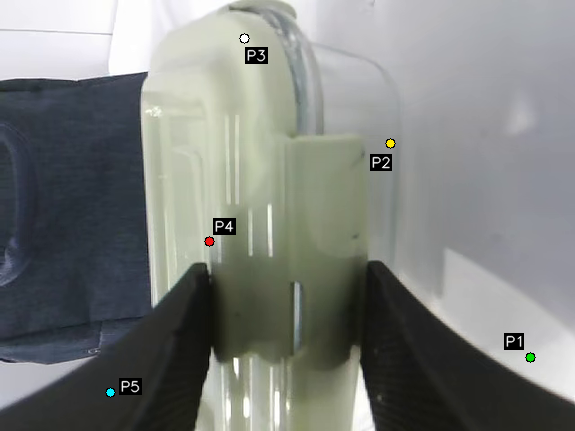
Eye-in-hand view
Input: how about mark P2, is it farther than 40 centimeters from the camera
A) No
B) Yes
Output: A)
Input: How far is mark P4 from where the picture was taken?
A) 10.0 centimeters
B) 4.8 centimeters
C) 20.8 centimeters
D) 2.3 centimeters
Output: A)
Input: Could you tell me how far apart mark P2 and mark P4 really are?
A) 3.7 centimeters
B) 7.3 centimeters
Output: B)
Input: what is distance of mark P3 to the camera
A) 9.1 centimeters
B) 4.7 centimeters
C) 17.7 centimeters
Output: A)
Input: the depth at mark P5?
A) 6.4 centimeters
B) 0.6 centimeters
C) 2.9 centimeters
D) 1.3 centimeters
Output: A)
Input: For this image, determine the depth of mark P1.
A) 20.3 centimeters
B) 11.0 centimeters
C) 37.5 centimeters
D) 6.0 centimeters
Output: B)
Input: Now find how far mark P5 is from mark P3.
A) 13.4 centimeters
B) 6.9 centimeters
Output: B)
